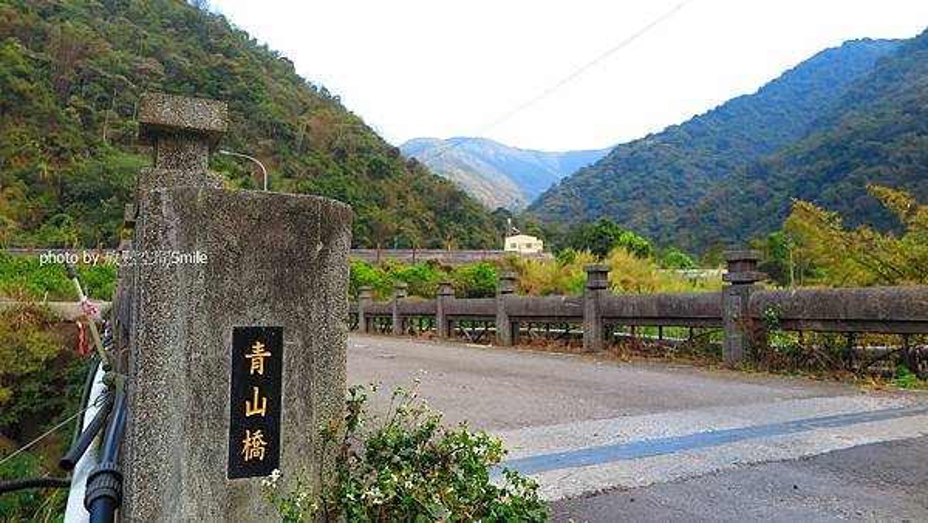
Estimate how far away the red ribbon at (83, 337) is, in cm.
619.5
